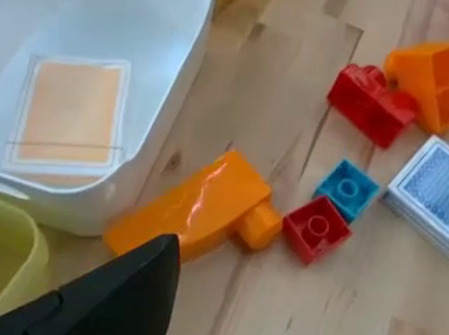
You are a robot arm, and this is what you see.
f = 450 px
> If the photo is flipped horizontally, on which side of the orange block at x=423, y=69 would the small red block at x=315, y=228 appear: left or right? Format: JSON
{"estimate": "right"}
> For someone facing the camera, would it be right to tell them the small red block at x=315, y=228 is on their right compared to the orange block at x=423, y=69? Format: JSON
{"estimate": "yes"}
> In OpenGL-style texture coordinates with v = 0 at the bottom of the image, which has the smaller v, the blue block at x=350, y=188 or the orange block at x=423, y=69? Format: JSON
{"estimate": "the blue block"}
